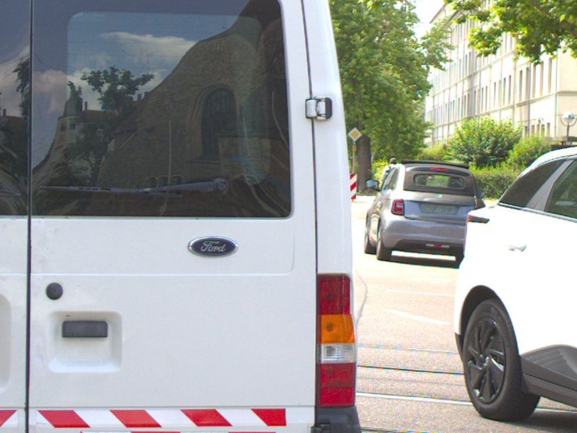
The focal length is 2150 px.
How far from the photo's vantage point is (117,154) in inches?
329

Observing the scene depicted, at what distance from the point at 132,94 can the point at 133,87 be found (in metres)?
0.03

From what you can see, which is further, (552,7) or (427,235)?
(552,7)

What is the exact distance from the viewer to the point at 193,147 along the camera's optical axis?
8.56 meters

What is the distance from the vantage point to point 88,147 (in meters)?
8.48

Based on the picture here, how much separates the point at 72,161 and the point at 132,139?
25 cm

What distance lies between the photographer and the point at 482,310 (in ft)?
38.4

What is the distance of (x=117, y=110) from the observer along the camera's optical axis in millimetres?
8458

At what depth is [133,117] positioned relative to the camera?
8.42 metres

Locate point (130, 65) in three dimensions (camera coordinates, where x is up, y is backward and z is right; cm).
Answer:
(59, -844, -62)

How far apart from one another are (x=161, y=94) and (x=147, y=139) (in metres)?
0.19

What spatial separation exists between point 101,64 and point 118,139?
305mm

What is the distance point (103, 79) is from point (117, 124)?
0.63 feet

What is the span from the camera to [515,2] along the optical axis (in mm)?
65394

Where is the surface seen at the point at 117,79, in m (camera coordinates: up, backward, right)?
(0.53, -8.45, -0.67)

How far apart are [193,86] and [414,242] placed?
23234 millimetres

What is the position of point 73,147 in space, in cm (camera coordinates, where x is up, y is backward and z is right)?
(27, -848, -85)

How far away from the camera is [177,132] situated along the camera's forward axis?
8.45m

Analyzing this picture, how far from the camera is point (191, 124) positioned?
27.7 feet
